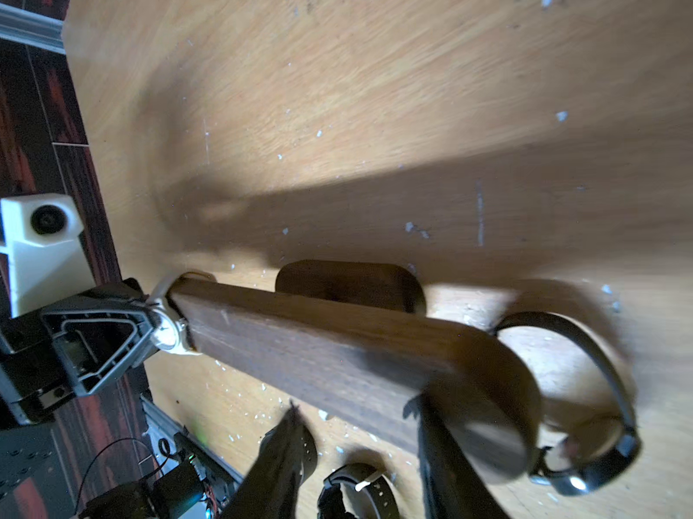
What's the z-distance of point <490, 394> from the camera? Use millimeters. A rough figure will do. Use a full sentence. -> Along the camera's viewing axis, point <490, 394> is 76 millimeters out.
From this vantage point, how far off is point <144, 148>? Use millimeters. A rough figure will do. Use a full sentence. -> The camera sees point <144, 148> at a depth of 405 millimeters.
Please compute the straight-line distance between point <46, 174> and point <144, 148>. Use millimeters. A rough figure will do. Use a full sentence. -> The straight-line distance between point <46, 174> and point <144, 148> is 356 millimeters.
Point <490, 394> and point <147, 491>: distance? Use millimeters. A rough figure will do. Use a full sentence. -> The distance separating point <490, 394> and point <147, 491> is roughly 570 millimeters.
